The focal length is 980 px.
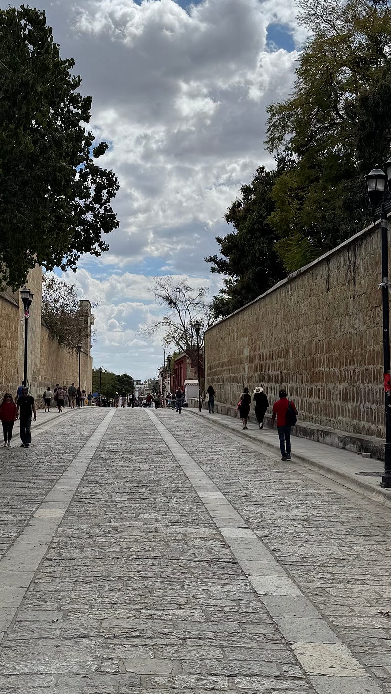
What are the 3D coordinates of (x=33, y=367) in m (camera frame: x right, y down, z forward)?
(-8.78, 1.13, 52.83)

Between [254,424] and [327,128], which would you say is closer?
[254,424]

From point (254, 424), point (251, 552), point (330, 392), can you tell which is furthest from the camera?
point (254, 424)

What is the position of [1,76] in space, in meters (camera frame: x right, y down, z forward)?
(-3.29, -4.59, 16.27)

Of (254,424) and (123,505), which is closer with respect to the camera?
(123,505)

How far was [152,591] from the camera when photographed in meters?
7.28

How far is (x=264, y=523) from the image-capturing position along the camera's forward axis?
1112 cm

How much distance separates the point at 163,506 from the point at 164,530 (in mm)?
2024

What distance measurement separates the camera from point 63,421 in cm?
3898

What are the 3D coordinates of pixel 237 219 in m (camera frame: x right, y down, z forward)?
(2.28, -7.03, 53.90)

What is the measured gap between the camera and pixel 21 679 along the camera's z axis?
515cm

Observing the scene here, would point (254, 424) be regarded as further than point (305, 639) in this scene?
Yes

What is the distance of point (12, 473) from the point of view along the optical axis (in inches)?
658

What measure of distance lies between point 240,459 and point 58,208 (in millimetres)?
6455

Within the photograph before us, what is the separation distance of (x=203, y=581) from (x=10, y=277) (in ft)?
49.8

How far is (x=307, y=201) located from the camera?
43.2m

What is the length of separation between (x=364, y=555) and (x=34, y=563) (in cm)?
308

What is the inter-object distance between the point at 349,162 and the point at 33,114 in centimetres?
2667

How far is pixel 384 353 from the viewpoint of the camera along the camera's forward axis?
1579 centimetres

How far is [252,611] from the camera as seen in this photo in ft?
22.3

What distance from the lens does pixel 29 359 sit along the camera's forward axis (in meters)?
49.9

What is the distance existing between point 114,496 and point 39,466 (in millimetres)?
5240

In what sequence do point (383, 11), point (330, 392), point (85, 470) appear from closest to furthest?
point (85, 470) < point (330, 392) < point (383, 11)
